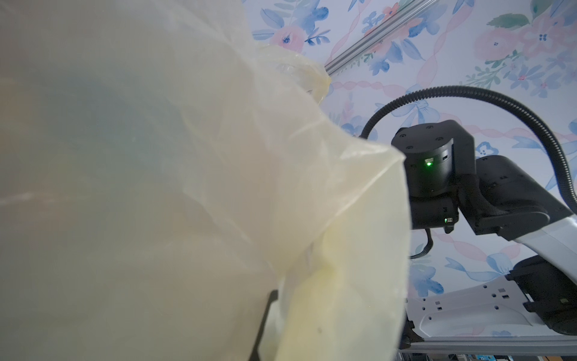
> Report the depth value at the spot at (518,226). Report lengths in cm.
21cm
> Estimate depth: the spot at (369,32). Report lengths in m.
0.74m
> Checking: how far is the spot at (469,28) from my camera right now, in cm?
62cm
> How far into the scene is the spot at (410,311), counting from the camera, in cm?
43cm
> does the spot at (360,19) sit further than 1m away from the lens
No
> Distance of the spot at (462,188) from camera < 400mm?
Yes
